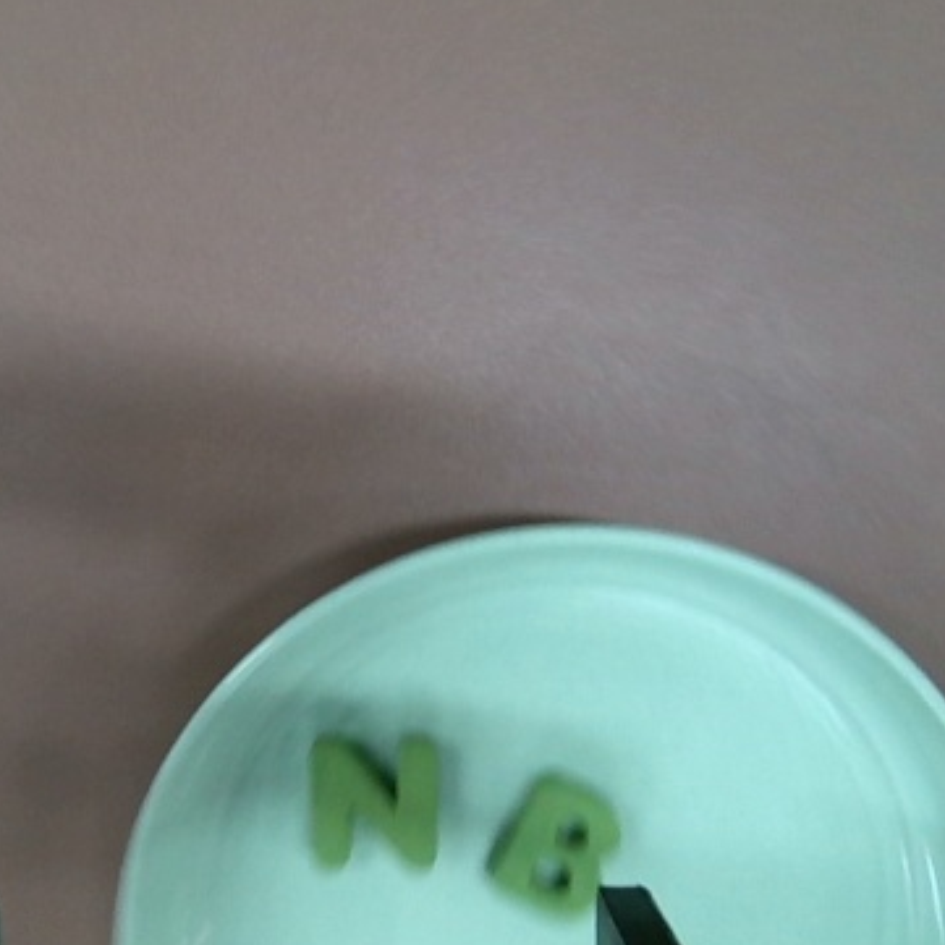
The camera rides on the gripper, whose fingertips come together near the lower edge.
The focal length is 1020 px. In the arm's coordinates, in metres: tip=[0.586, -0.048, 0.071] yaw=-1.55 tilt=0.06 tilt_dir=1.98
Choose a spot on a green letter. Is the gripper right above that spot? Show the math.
Green letter: pixel (354, 789)
Where the gripper would land: (330, 758)
Gap right in the picture ~ 0.005 m
Gap up in the picture ~ -0.007 m
Picture right, in the arm's axes = (cos(yaw), sin(yaw)) = (cos(-1.55), sin(-1.55)) = (0.021, -1.000)
Picture up, in the arm's axes = (-sin(yaw), cos(yaw)) = (1.000, 0.021)
Move = gap right * picture right + gap up * picture up = 0.005 * (0.021, -1.000) + (-0.007) * (1.000, 0.021) = (-0.007, -0.005) m
Target = tip + move = (0.586, -0.048) + (-0.007, -0.005) = (0.579, -0.053) m
Distance to move = sqrt((-0.007)**2 + (-0.005)**2) = 0.009 m
Lined up (within 0.02 m)? 0.009 < 0.02, so yes
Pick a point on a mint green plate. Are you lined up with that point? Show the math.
Mint green plate: pixel (815, 828)
Where the gripper would land: (330, 758)
Gap right in the picture ~ 0.112 m
Gap up in the picture ~ -0.017 m
Picture right, in the arm's axes = (cos(yaw), sin(yaw)) = (cos(-1.55), sin(-1.55)) = (0.021, -1.000)
Picture up, in the arm's axes = (-sin(yaw), cos(yaw)) = (1.000, 0.021)
Move = gap right * picture right + gap up * picture up = 0.112 * (0.021, -1.000) + (-0.017) * (1.000, 0.021) = (-0.015, -0.112) m
Target = tip + move = (0.586, -0.048) + (-0.015, -0.112) = (0.571, -0.160) m
Distance to move = sqrt((-0.015)**2 + (-0.112)**2) = 0.113 m
Lined up (within 0.02 m)? 0.113 >= 0.02, so no
